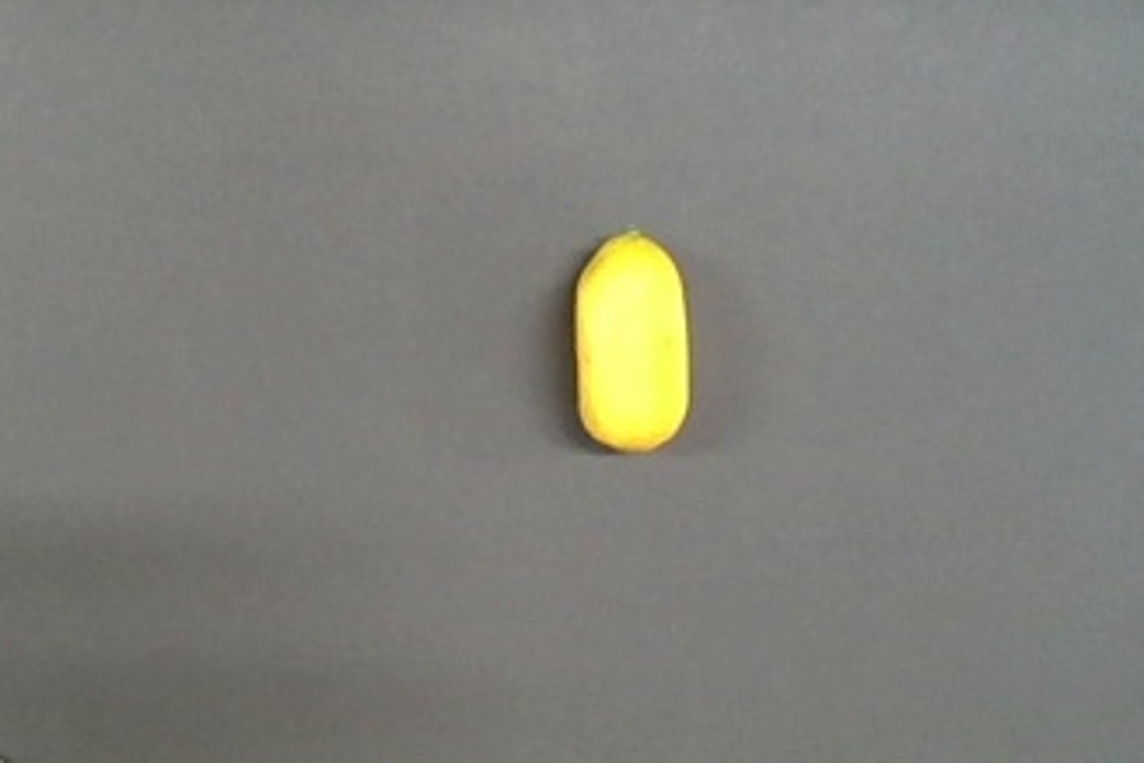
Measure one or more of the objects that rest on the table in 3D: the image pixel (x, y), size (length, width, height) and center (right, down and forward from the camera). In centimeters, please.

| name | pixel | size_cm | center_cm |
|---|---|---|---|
| yellow oblong object | [631, 299] | [8.2, 4.3, 5.1] | [2.1, -1.7, 55.3] |

